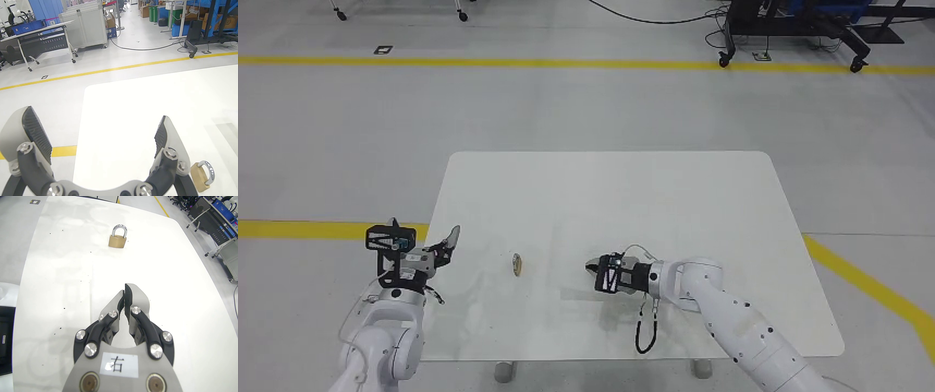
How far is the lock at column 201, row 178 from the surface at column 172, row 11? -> I'd say 4.32 m.
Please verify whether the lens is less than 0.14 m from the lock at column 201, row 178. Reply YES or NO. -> NO
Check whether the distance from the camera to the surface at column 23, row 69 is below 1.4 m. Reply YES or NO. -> NO
